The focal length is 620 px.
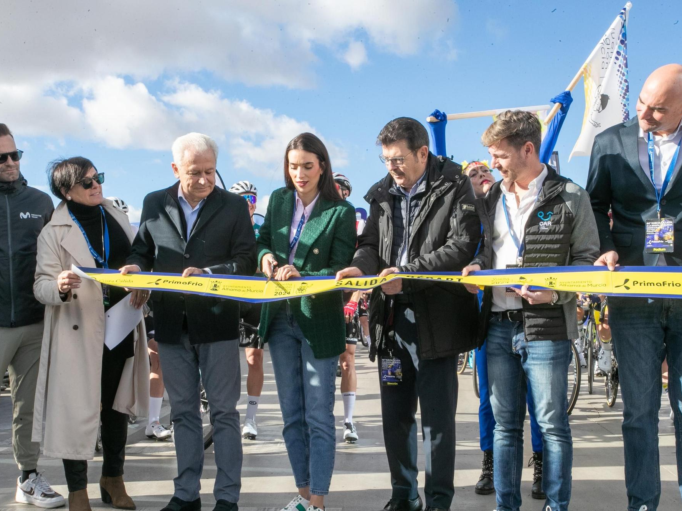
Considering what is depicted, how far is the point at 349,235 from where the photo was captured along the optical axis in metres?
3.67

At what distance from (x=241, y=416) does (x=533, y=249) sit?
4.63m

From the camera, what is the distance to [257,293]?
11.7 feet

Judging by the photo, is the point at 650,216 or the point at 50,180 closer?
the point at 650,216

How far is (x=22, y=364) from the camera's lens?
4.10 meters

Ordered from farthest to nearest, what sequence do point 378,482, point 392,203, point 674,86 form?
point 378,482 → point 392,203 → point 674,86

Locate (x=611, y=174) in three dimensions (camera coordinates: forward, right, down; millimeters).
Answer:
(3298, 1436, -430)

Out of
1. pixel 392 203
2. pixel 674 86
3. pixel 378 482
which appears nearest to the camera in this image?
pixel 674 86

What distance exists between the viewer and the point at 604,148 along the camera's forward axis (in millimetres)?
3366

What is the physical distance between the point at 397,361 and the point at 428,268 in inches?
23.8

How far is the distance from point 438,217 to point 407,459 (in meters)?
1.40

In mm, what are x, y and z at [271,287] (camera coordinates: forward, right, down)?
(3545, -400, 186)

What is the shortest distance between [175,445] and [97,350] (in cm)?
76

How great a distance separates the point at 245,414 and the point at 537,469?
3435 mm

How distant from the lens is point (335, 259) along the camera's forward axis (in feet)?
12.0

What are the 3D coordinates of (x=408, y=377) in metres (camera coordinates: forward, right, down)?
(3.57, 0.39, 0.70)

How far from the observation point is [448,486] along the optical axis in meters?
3.41

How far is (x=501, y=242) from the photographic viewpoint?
342 cm

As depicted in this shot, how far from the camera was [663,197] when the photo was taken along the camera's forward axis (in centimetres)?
312

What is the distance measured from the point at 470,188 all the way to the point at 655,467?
173cm

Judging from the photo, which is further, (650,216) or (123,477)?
(123,477)

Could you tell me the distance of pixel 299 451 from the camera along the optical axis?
3.60 metres

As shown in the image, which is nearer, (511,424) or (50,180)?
(511,424)
